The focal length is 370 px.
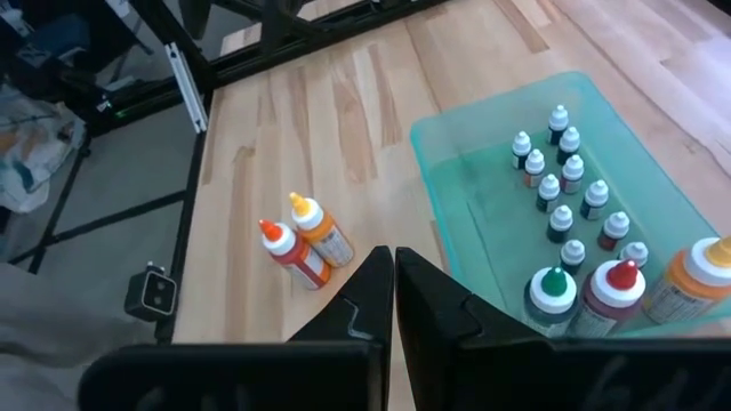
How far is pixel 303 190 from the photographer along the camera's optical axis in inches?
19.39

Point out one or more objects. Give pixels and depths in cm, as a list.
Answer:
- shallow teal tray (480, 217): 39.4 cm
- taller orange bottle (696, 274): 23.0 cm
- red-topped bottle (617, 281): 22.9 cm
- green-topped bottle (551, 289): 23.8 cm

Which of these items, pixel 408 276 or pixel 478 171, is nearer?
pixel 408 276

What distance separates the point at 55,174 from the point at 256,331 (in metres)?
2.84

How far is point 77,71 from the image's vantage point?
2.202ft

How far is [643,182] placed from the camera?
1.073 feet

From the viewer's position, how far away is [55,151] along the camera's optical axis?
2.52 m

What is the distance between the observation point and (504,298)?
0.34 metres

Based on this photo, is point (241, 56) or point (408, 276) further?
point (241, 56)

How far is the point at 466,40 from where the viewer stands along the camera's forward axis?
559 mm

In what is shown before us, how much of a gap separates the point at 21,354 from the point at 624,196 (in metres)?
1.02

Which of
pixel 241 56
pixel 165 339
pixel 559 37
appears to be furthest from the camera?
pixel 241 56

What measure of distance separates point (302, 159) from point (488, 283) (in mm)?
302

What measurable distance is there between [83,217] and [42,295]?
160.1 centimetres

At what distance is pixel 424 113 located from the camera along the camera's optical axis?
0.50 meters

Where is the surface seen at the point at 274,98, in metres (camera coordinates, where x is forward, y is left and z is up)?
(0.628, 0.150, 0.176)

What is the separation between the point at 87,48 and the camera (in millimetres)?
2274

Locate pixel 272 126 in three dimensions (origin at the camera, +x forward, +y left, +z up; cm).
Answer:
(58.9, 14.4, 12.2)
